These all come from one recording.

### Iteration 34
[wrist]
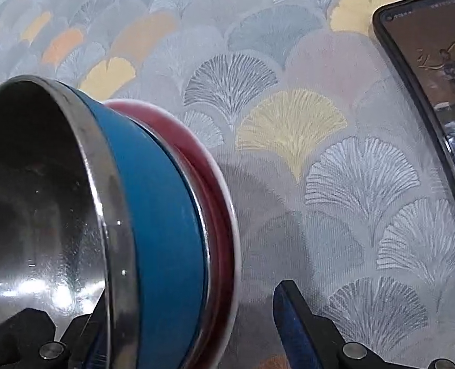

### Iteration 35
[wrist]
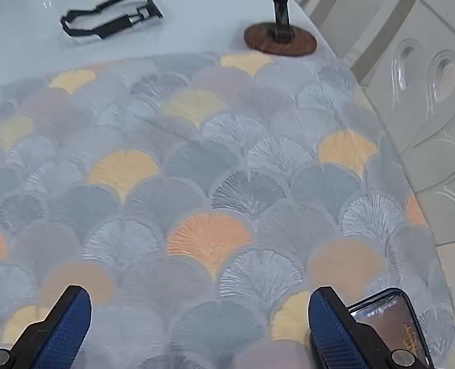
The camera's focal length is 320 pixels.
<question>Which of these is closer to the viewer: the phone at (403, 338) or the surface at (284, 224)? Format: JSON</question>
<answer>{"answer": "phone at (403, 338)"}</answer>
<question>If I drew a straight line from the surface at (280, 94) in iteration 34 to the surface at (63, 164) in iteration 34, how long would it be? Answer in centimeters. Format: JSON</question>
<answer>{"answer_cm": 11.6}</answer>
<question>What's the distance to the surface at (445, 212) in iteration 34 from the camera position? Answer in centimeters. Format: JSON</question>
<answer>{"answer_cm": 12.6}</answer>
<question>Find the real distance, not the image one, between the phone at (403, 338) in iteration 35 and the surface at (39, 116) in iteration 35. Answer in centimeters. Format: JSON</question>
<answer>{"answer_cm": 37.4}</answer>
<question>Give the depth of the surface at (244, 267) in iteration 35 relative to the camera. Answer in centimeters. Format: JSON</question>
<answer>{"answer_cm": 21.2}</answer>
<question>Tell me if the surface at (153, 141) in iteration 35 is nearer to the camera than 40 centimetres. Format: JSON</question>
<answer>{"answer": true}</answer>
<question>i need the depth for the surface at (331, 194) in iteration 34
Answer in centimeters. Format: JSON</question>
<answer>{"answer_cm": 14.7}</answer>
